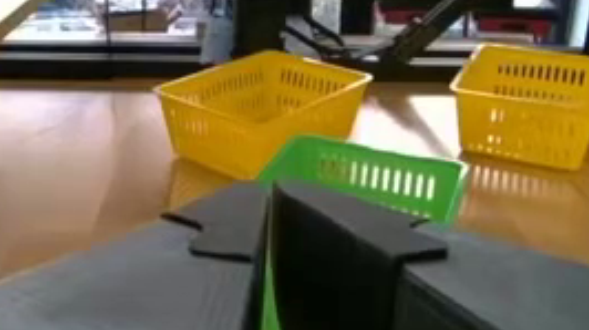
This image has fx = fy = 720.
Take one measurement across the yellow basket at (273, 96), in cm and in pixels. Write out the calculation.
Physical size ≈ 17.8 cm
Edges: (173, 141), (367, 80)
Size in pixels = √((367 − 173)² + (141 − 80)²) = 203 px
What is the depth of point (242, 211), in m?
0.088
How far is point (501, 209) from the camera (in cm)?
53.4
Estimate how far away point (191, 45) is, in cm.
91.6
